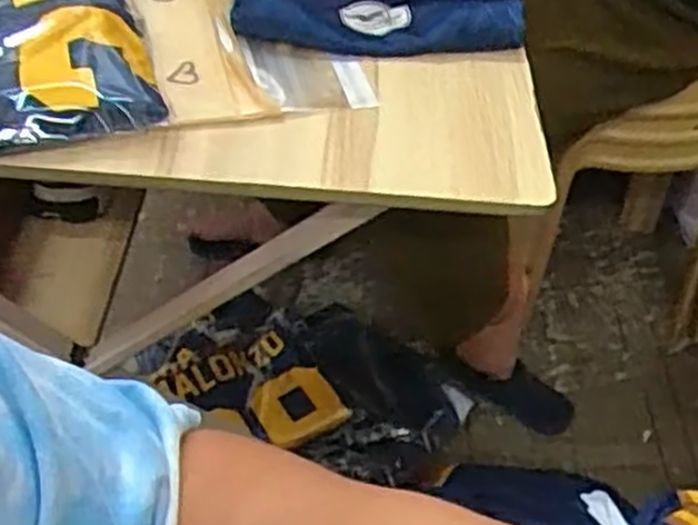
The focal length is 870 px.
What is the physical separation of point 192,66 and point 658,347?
2.980 ft

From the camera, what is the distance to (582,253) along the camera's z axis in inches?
58.32

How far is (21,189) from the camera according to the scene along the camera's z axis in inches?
39.19

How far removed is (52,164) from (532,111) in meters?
0.375

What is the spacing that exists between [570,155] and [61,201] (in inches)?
23.92

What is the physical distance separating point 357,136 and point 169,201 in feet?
2.768

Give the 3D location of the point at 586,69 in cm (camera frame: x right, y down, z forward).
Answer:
(22.5, -18.3, 81.7)

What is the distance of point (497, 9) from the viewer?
2.433ft

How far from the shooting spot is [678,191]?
4.964 feet

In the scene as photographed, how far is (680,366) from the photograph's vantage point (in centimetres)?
132.5

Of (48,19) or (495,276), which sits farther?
(495,276)

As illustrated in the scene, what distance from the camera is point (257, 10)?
0.734 metres

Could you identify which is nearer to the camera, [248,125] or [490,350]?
[248,125]

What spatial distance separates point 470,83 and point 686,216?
2.906 ft

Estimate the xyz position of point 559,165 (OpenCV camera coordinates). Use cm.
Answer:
(25.5, -11.8, 104.9)

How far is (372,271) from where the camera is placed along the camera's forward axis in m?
1.404

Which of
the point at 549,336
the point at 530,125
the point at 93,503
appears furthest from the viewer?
the point at 549,336

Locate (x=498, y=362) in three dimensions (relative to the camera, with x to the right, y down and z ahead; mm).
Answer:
(213, 141, 1247)

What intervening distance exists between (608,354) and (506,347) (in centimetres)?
19.9

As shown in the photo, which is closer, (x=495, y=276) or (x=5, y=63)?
(x=5, y=63)

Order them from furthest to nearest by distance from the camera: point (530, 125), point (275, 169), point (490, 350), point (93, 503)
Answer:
point (490, 350), point (530, 125), point (275, 169), point (93, 503)

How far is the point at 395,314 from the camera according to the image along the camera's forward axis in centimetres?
139.9

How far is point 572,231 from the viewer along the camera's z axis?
59.39 inches
